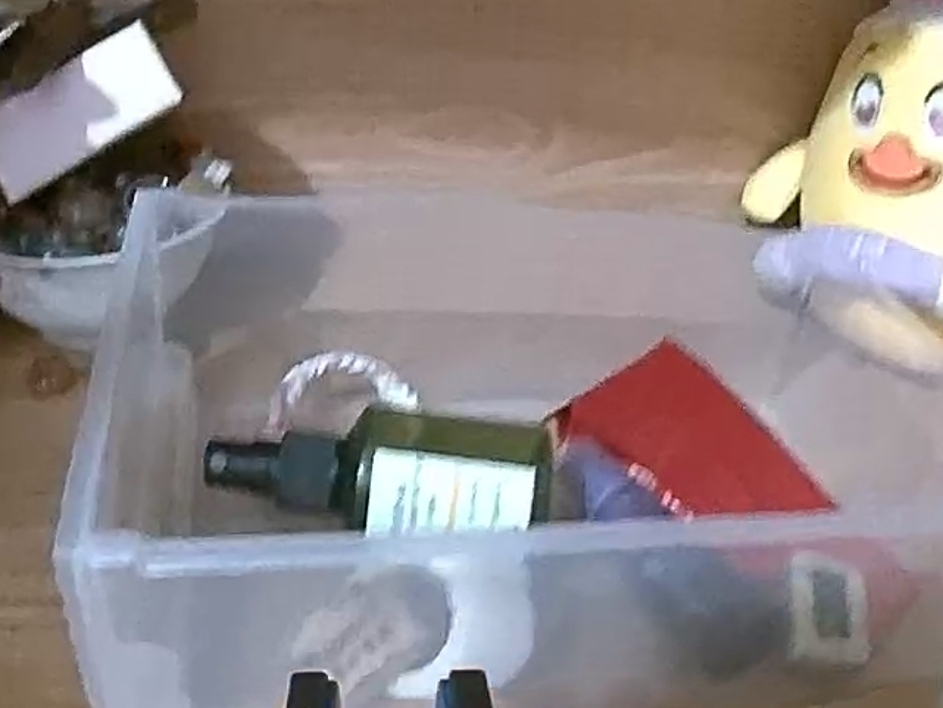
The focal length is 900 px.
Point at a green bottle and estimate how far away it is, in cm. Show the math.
Pixel: (405, 468)
Endpoints: (203, 471), (552, 471)
Size in the image = 552 - 203 = 349 px
Physical size: about 9.5 cm
Depth = focal length * physical size / size in the image = 900 * 9.5 / 349 = 24.5 cm
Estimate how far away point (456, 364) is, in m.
0.326
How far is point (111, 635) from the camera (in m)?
0.162
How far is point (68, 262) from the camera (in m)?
0.282
